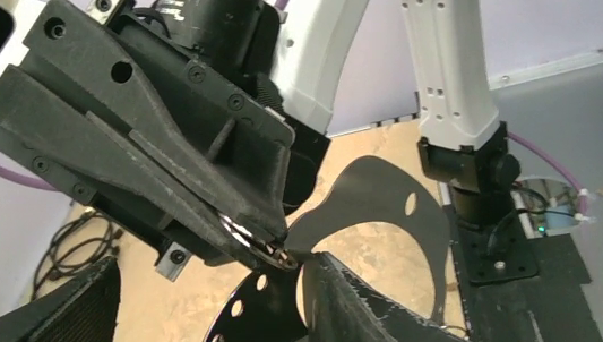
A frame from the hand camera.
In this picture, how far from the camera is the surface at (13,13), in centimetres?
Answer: 18.2 cm
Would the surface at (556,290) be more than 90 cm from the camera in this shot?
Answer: nope
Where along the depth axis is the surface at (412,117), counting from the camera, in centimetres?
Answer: 85.6 cm
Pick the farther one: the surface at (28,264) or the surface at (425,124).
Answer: the surface at (28,264)
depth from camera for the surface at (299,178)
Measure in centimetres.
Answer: 29.8 cm
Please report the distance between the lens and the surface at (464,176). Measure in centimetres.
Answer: 52.4 cm
